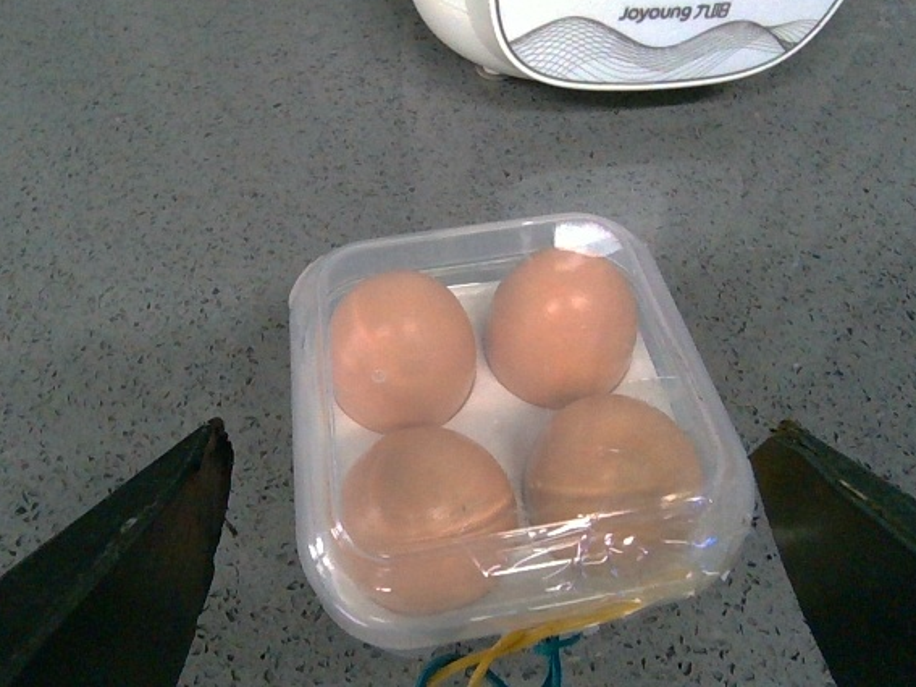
### Determine whether the box at pixel x=550, y=573 is positioned to the right of the gripper in the frame.
yep

### Looking at the image, how far left or right of the fingertips is the egg at pixel x=559, y=338 (centimeters)? Just the number. Use signs: + is right.
2

### Measure how far the box at pixel x=550, y=573 sits above or below the gripper's centerline in the wrist view. I need it in centimeters. Just the number. Use signs: + is down.
5

### Question for the scene: gripper goes 3 centimeters ahead in its facing direction — is the box at pixel x=550, y=573 still beyond it?
nope

### In gripper-forward terms, how far away is the egg at pixel x=559, y=338 from the tips (centimeters)? Just the number.
6

